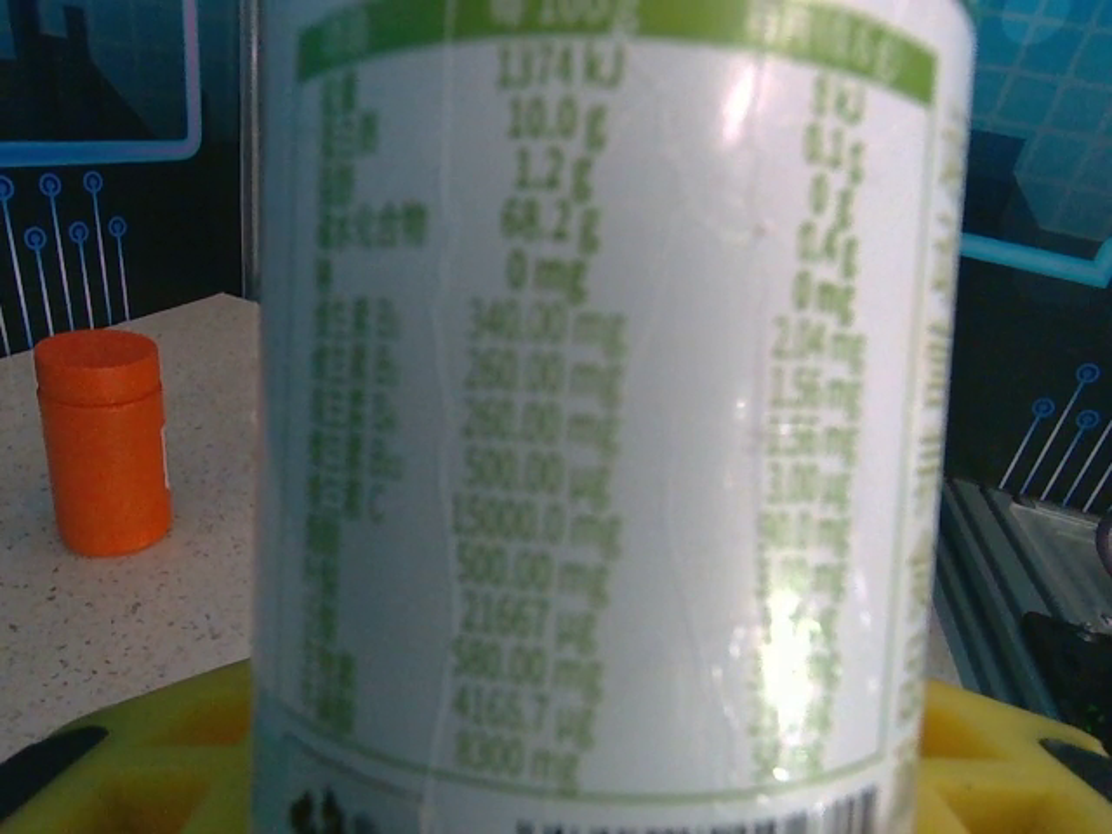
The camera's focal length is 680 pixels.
What's the depth to the orange bottle? In millimeters, please.
Approx. 324 mm.
Whats the length of the orange bottle
In millimeters, please.
Approx. 118 mm.
